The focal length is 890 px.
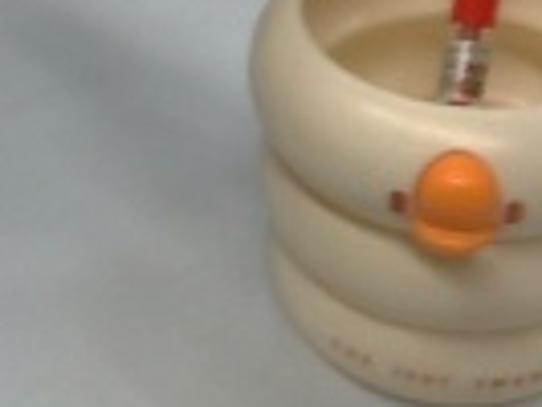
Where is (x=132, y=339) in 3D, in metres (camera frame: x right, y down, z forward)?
(-0.041, 0.040, 0.264)

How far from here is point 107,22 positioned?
37.9 cm

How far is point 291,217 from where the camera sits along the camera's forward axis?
0.219 meters

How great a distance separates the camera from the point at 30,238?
295mm

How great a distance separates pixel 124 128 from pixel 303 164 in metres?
0.148

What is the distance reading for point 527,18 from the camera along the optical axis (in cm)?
24.2

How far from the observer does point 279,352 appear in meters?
0.258

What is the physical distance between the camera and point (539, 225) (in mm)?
183

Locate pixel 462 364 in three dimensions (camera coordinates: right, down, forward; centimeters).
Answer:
(4.6, 3.8, 21.9)

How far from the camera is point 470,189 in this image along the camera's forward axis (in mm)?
173

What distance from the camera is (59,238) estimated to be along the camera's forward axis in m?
0.294

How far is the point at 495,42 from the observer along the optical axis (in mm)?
249

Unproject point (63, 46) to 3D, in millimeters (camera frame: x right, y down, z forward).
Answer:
(-88, -67, 368)

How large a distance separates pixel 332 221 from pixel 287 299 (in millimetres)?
51
